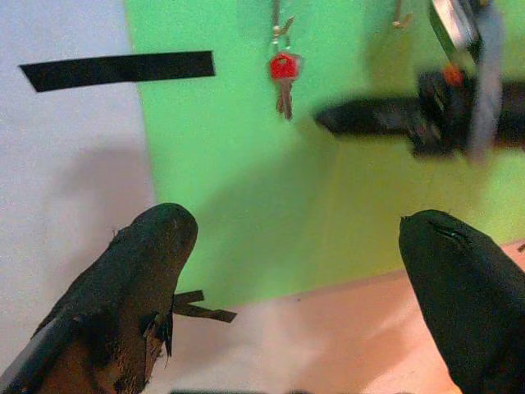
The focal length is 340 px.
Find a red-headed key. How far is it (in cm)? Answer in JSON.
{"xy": [285, 65], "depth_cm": 23.3}
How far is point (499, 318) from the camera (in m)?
0.061
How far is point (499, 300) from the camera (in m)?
0.062
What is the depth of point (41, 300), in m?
0.286
